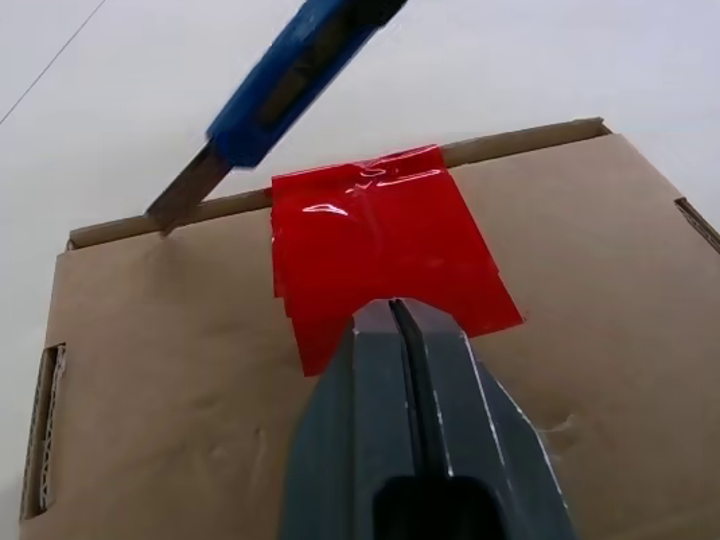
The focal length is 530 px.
From this vantage point, how far off is the red tape at x=386, y=248, in centimeters? Roughly is fine. Answer in JSON.
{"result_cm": 12}
Tell me the distance from the viewpoint to the spot at pixel x=569, y=313. In centimeters, please. Roughly is fine. Answer in JSON.
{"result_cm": 11}
Along the camera's optical axis, how much farther is the spot at pixel x=12, y=115 than the spot at pixel x=444, y=201, in centimeters? Roughly is fine. Answer in JSON.
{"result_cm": 14}
